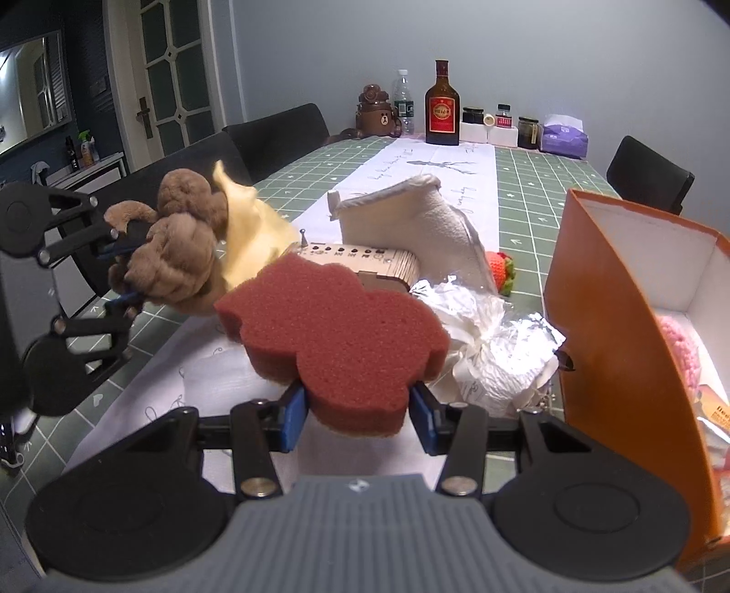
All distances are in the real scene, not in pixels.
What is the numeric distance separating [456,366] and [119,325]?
204 mm

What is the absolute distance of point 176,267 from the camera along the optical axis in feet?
0.674

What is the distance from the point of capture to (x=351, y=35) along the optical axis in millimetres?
866

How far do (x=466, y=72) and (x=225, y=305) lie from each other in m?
1.075

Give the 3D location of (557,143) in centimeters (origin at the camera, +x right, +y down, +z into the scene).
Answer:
(58.8, -48.4, 80.1)

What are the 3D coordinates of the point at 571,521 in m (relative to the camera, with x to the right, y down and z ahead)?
(0.037, 0.037, 0.042)

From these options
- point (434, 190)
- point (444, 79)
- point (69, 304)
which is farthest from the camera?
point (69, 304)

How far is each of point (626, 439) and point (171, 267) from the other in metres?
0.284

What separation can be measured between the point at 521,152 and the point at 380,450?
0.932 m

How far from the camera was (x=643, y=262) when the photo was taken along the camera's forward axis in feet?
0.857

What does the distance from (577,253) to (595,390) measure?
11.3 centimetres

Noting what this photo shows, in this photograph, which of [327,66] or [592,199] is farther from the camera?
[327,66]

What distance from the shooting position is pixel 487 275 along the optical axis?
0.798ft

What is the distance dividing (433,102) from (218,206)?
0.803 m

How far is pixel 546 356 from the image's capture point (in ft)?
0.625

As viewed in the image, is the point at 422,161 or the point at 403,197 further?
the point at 422,161

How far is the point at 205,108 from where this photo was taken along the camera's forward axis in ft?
4.258

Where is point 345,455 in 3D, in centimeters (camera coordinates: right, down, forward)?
(-0.9, 9.6, 20.7)

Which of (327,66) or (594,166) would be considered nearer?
(594,166)

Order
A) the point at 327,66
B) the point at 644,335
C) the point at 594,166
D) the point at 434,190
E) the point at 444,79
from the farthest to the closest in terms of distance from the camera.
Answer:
the point at 327,66
the point at 594,166
the point at 444,79
the point at 434,190
the point at 644,335

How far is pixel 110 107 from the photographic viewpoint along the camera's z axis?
4.231ft

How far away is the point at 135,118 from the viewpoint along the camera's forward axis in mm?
1386

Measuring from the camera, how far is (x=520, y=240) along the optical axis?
41.3 centimetres
